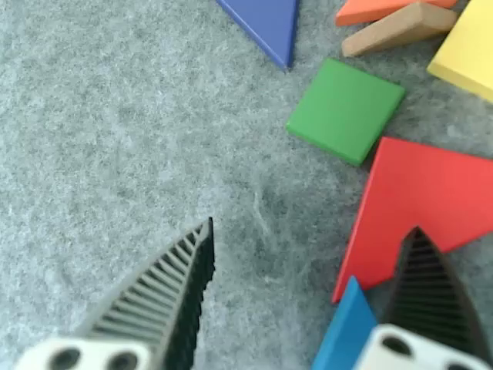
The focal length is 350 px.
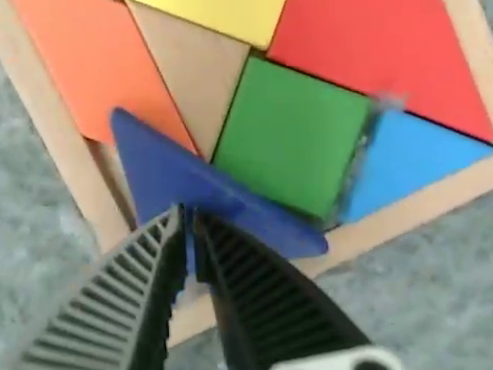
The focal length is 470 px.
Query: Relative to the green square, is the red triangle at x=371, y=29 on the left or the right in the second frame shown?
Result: right
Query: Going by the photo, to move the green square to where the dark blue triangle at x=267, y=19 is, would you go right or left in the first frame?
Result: left
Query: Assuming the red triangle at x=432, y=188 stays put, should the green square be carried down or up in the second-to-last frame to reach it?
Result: down
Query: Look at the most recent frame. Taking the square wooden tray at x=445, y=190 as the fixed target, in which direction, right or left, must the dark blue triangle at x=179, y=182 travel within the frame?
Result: right
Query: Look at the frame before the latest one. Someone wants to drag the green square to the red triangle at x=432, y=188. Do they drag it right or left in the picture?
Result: right
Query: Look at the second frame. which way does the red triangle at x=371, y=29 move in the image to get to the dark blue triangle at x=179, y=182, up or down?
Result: down
